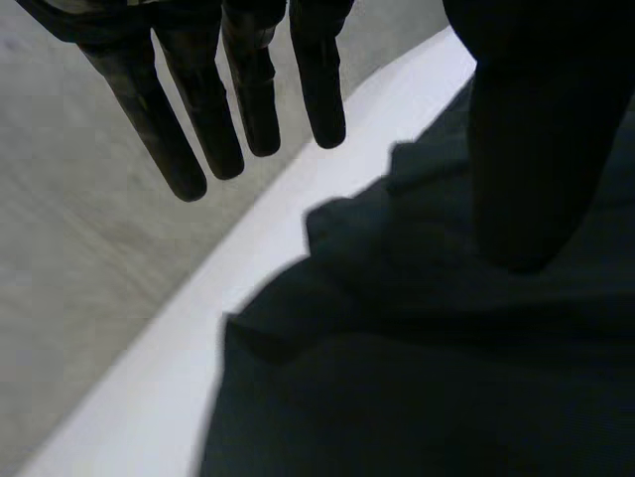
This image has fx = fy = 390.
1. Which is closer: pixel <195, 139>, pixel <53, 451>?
Pixel <53, 451>
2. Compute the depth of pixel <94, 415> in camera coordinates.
0.410 meters
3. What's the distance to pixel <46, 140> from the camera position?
0.476 meters
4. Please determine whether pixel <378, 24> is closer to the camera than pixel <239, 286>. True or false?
False
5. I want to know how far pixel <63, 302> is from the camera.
0.463 meters
